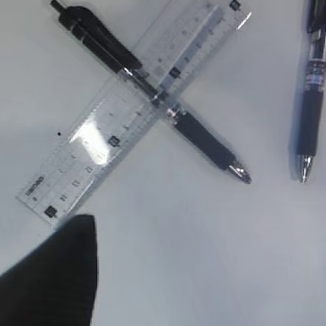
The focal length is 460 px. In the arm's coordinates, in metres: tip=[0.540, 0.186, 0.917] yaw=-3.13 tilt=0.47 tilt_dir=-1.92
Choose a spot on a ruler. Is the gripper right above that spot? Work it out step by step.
Ruler: pixel (106, 135)
Where the gripper would land: (164, 198)
Error right in the picture ≈ -0.033 m
Error up in the picture ≈ 0.034 m
Picture right, in the arm's axes = (cos(yaw), sin(yaw)) = (cos(-3.13), sin(-3.13)) = (-1.000, -0.012)
Picture up, in the arm's axes = (-sin(yaw), cos(yaw)) = (0.012, -1.000)
Move = error right * picture right + error up * picture up = -0.033 * (-1.000, -0.012) + 0.034 * (0.012, -1.000) = (0.033, -0.034) m
New position = tip + move = (0.540, 0.186) + (0.033, -0.034) = (0.573, 0.152) m
Length of the move = sqrt(0.033^2 + (-0.034)^2) = 0.047 m
Lined up (within 0.02 m)? 0.047 >= 0.02, so no
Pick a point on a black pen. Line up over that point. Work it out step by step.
Black pen: pixel (149, 87)
Where the gripper would land: (164, 198)
Error right in the picture ≈ -0.010 m
Error up in the picture ≈ 0.062 m
Picture right, in the arm's axes = (cos(yaw), sin(yaw)) = (cos(-3.13), sin(-3.13)) = (-1.000, -0.012)
Picture up, in the arm's axes = (-sin(yaw), cos(yaw)) = (0.012, -1.000)
Move = error right * picture right + error up * picture up = -0.010 * (-1.000, -0.012) + 0.062 * (0.012, -1.000) = (0.011, -0.062) m
New position = tip + move = (0.540, 0.186) + (0.011, -0.062) = (0.551, 0.124) m
Length of the move = sqrt(0.011^2 + (-0.062)^2) = 0.063 m
Lined up to begin with (within 0.02 m)? 0.063 >= 0.02, so no
